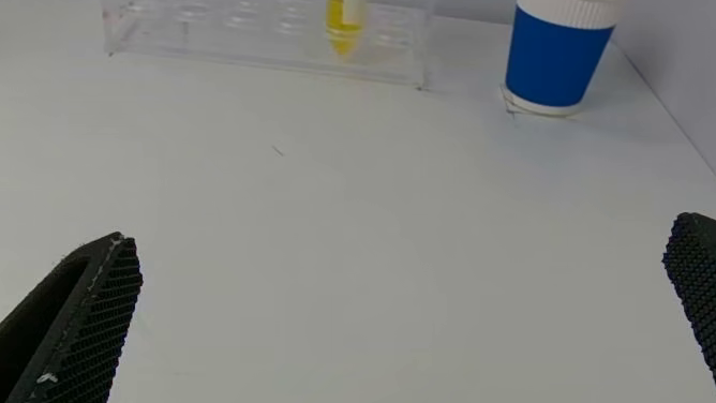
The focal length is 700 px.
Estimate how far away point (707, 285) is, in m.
0.112
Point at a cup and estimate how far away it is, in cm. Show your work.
Pixel: (564, 15)
Endpoints: (512, 31), (604, 45)
Span in the image = √((604 − 512)² + (45 − 31)²) = 93 px
True span ≈ 6.3 cm
Depth = focal length × true span / span in the image = 700 × 6.3 / 93 = 47.4 cm
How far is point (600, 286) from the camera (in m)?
0.359
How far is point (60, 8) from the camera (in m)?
0.568
